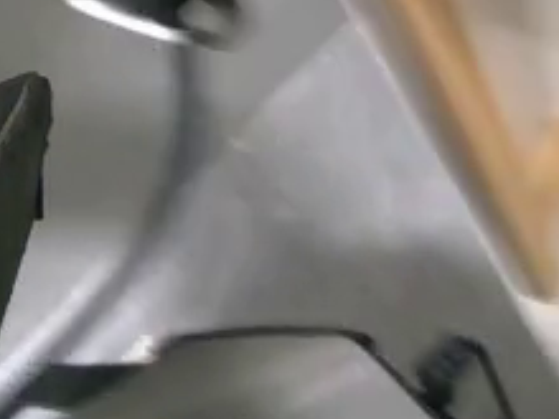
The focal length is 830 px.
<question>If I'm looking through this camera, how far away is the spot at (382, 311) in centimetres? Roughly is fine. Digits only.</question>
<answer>82</answer>
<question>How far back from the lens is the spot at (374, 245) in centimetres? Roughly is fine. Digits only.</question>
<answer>85</answer>
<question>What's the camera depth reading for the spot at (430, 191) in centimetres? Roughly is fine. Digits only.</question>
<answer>85</answer>
